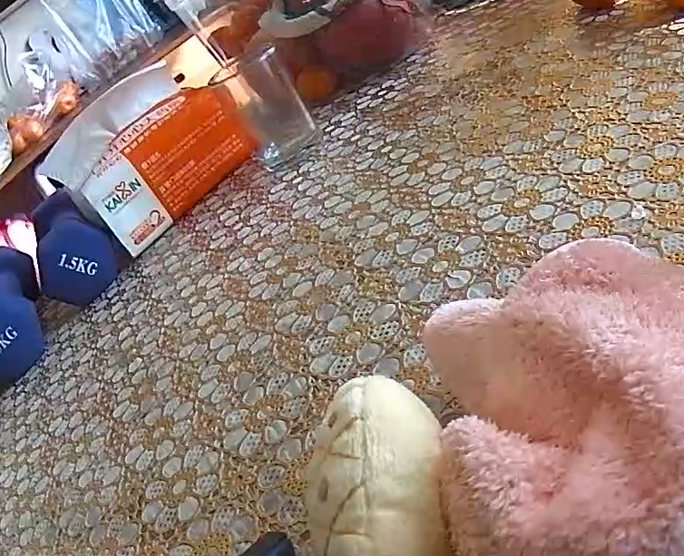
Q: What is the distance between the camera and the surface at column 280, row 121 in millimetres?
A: 467
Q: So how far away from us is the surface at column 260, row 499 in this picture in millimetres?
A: 241
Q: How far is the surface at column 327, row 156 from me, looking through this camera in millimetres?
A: 453
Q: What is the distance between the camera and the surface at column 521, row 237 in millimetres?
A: 279
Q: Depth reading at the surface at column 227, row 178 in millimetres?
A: 523
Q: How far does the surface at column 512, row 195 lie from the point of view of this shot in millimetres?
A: 306
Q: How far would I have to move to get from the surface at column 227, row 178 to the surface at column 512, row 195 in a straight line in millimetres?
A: 277
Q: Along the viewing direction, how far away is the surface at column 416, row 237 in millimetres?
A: 320
